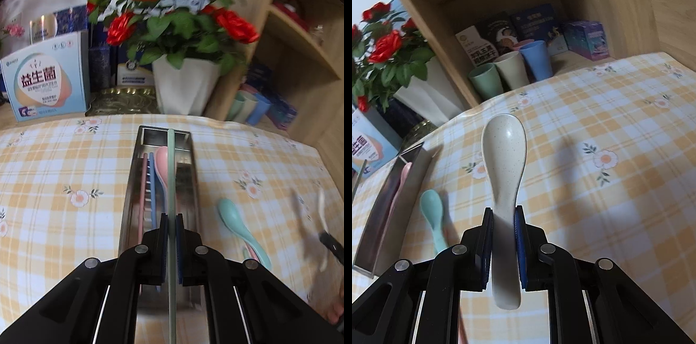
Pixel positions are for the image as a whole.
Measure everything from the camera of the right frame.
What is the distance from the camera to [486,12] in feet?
1.547

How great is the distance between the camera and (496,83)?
0.408 metres

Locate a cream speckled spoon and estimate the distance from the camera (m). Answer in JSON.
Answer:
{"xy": [505, 150], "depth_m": 0.144}

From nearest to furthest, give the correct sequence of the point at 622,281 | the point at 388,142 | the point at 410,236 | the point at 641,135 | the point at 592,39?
the point at 622,281 < the point at 641,135 < the point at 410,236 < the point at 592,39 < the point at 388,142

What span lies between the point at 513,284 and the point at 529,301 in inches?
2.67

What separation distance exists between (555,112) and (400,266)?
1.001 ft

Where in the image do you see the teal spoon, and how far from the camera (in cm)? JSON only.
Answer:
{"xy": [433, 213], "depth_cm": 24.0}

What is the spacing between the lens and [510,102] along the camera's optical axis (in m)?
0.377

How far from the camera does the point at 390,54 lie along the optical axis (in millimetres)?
214

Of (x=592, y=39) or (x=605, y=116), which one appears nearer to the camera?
(x=605, y=116)

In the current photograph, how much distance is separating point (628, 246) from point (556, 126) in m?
0.201

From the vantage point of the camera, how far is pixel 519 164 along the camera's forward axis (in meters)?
0.141

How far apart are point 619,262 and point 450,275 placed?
0.453 feet

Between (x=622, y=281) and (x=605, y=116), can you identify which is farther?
(x=605, y=116)

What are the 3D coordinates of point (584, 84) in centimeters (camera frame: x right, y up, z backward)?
(12.7, 17.5, -33.5)

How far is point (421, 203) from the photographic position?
25.2 cm

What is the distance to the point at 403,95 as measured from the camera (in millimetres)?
337

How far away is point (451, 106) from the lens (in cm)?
41.3

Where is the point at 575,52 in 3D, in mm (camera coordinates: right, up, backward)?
(190, 410, -532)
